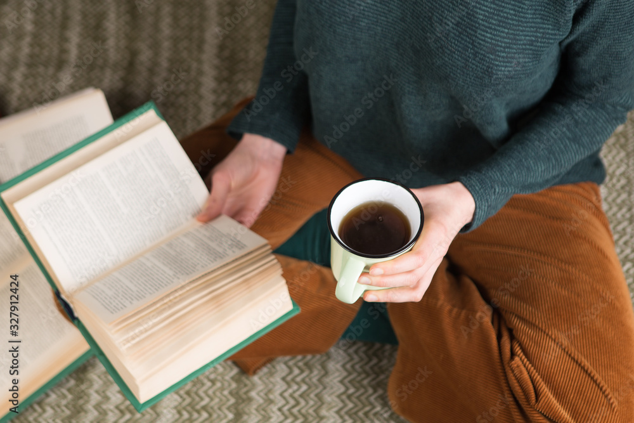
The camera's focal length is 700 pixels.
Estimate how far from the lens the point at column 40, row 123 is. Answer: Estimated at 39.7 inches.
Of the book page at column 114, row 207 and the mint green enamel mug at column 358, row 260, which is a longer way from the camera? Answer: My answer is the book page.
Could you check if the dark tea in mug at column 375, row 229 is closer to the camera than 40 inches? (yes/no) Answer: yes
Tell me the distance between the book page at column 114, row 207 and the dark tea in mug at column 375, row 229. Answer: Close to 11.0 inches.
